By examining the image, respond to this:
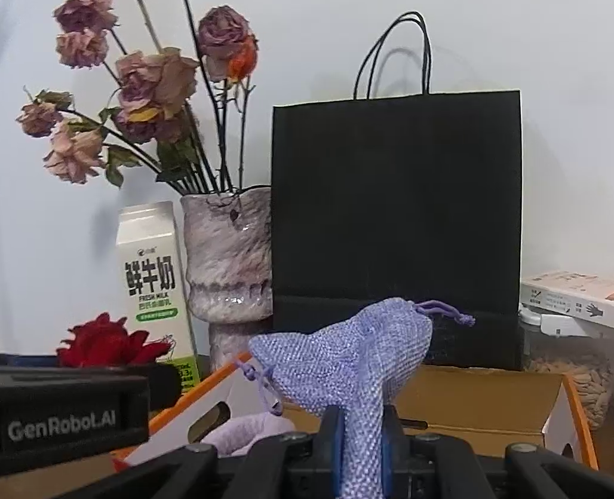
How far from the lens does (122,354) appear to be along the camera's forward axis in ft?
0.54

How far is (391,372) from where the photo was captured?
5.57 inches

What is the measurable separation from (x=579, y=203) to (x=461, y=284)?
0.19 meters

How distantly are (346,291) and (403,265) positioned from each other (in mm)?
65

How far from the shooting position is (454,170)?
1.227 feet

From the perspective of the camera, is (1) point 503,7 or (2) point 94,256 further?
(2) point 94,256

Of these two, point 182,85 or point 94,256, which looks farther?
point 94,256

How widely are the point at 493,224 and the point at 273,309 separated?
0.809ft

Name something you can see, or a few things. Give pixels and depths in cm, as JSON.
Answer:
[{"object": "lavender drawstring bag", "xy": [353, 358], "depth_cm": 15.5}]

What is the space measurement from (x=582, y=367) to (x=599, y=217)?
17.6 cm

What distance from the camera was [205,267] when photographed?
49.3cm

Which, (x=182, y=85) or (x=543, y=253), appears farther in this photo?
(x=543, y=253)

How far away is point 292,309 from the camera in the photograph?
47.1 cm

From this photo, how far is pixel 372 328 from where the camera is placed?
0.17 m

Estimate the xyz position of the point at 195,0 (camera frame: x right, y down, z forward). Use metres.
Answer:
(-0.180, -0.387, 0.595)

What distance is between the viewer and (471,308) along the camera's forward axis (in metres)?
0.38

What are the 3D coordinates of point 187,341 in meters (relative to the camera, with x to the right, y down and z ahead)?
(-0.146, 0.108, 0.518)

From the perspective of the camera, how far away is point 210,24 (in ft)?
1.24
